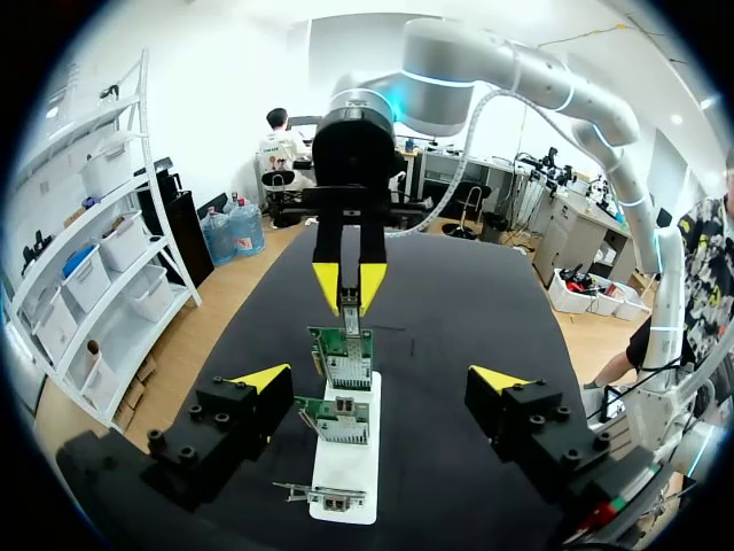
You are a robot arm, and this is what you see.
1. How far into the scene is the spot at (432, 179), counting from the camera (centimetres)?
243
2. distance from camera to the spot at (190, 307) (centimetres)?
136
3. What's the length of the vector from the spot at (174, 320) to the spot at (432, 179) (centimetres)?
274
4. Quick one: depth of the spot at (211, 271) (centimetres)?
166
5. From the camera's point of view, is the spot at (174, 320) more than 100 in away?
No.
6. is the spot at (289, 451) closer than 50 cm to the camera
Yes.
